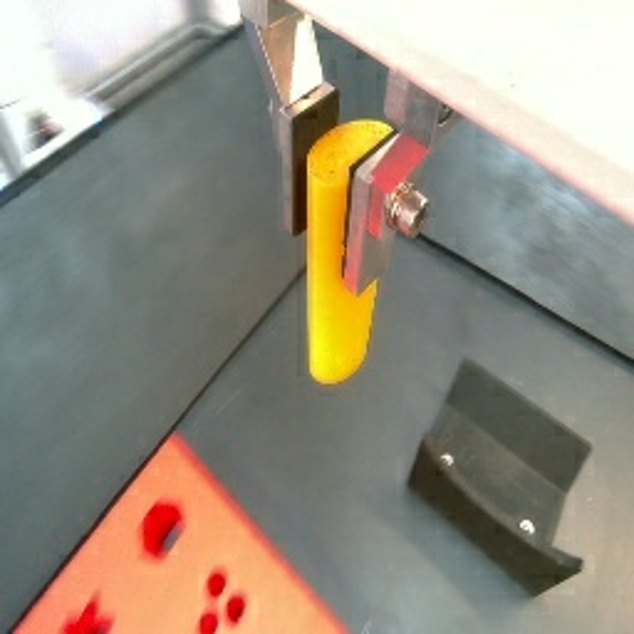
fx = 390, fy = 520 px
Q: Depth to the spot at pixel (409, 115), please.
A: 0.106 m
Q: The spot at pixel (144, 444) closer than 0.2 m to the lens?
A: no
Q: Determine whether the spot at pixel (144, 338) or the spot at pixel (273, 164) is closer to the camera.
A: the spot at pixel (144, 338)
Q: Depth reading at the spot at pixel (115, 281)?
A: 0.365 m
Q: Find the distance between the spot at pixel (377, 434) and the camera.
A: 0.386 m
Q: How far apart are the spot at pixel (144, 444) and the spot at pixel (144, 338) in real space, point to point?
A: 0.078 m
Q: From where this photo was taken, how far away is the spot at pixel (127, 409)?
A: 0.369 m
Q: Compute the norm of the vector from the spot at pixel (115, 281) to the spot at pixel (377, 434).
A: 0.277 m
